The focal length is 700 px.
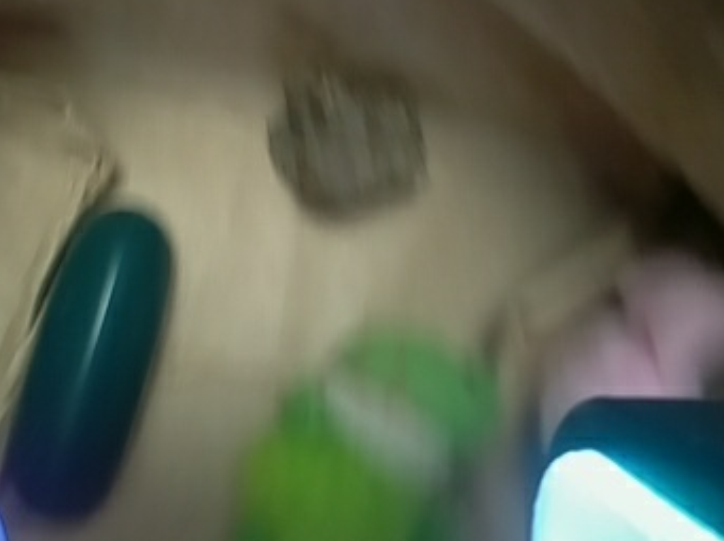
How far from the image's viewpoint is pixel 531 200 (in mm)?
193

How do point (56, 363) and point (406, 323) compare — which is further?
point (406, 323)

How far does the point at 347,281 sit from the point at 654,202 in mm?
81

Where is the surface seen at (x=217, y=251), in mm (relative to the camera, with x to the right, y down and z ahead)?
(-35, -5, 172)

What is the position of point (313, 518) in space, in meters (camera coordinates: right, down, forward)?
(-0.010, 0.051, 0.145)

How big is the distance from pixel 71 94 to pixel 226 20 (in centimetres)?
4.3

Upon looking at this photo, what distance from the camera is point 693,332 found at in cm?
14.9

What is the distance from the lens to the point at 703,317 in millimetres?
149

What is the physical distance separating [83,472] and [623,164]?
15.5 centimetres

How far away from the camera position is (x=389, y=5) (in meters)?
0.166

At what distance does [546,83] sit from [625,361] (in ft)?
0.238

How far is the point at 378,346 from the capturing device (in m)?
0.155

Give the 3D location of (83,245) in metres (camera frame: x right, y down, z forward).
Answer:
(-0.061, -0.005, 0.148)

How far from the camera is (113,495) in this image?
0.162 metres

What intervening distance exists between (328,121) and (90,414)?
8.2 cm

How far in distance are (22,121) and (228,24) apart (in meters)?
0.056

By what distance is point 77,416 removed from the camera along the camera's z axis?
0.143 metres

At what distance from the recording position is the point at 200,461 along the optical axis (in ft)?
0.549

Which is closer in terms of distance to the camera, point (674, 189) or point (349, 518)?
point (349, 518)

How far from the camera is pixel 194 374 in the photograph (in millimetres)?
169

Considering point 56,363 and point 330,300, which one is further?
point 330,300
